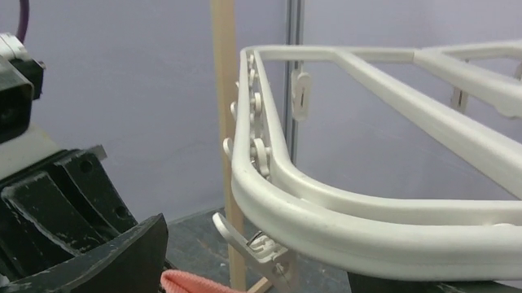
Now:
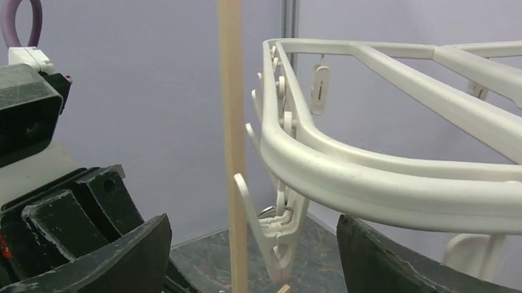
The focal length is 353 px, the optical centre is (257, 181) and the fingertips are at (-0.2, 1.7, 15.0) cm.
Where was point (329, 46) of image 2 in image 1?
[308, 53]
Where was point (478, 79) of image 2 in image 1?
[458, 84]
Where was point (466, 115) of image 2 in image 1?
[447, 131]
